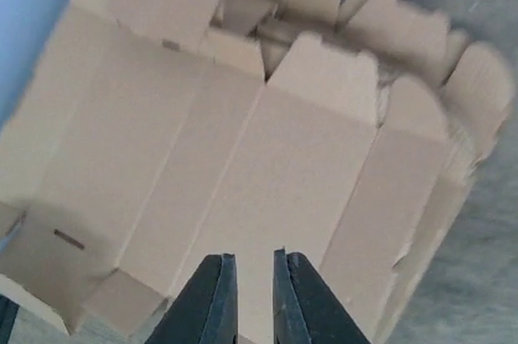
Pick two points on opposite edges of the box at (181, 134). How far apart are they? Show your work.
Real size ≈ 33.8 cm
Endpoints: (41, 59), (425, 265)
Size in pixels = √((425 − 41)² + (265 − 59)²) = 436 px
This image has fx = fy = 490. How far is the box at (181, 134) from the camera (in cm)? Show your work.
Depth = focal length × real size ÷ size in pixels = 490 × 33.8 ÷ 436 = 38.0 cm
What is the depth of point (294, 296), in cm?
7.4
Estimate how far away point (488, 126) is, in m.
0.34
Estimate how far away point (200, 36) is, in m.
0.37
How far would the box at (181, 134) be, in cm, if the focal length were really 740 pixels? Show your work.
Depth = focal length × real size ÷ size in pixels = 740 × 33.8 ÷ 436 = 57.4 cm
